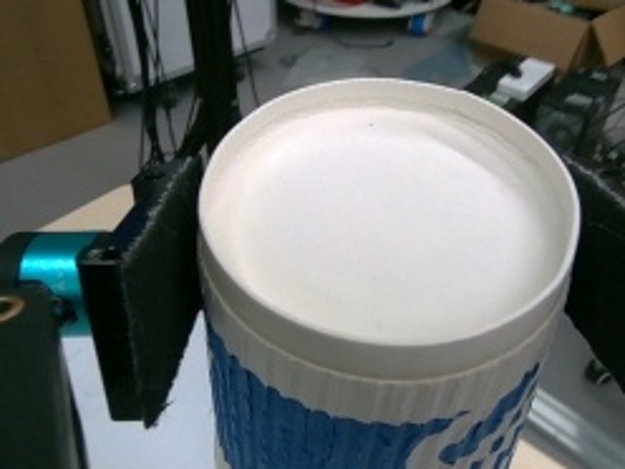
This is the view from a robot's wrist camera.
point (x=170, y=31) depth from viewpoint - 198.0 centimetres
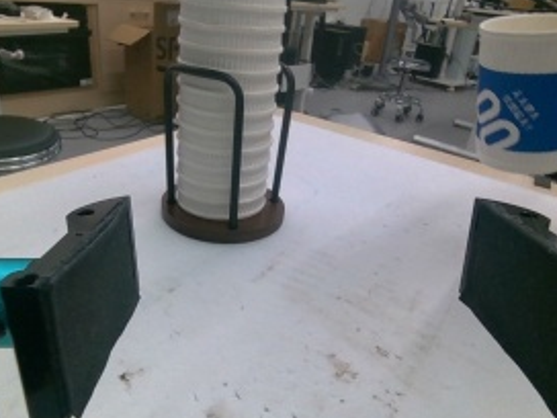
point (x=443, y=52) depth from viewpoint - 424.6 centimetres
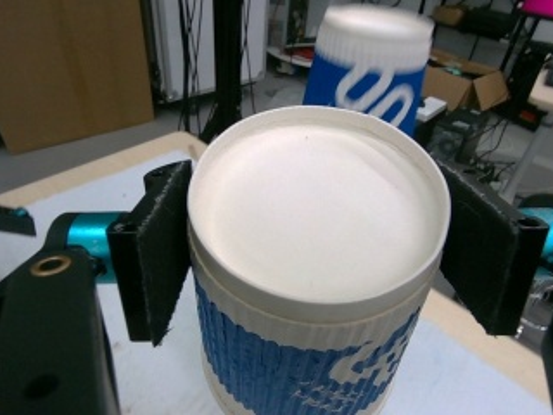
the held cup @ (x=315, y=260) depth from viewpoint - 7.6 centimetres
